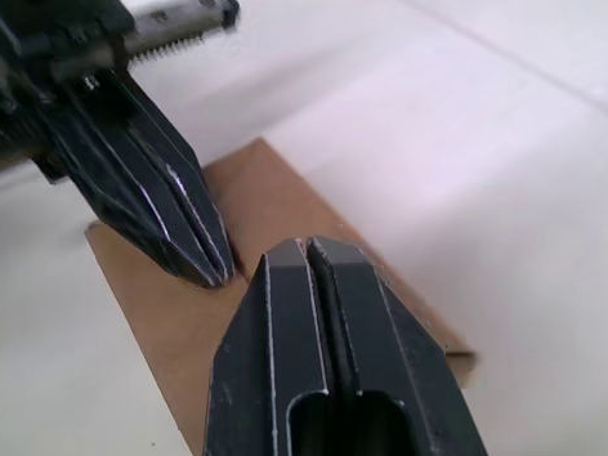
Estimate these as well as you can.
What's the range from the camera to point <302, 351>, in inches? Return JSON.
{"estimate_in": 2.5}

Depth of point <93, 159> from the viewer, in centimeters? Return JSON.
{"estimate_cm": 14.0}

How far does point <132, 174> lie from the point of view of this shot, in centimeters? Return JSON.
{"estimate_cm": 13.6}

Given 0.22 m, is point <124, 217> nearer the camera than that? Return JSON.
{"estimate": true}

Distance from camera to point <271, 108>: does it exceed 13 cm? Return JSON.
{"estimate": true}

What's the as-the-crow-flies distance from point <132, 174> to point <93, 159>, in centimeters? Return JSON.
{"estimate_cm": 1.5}

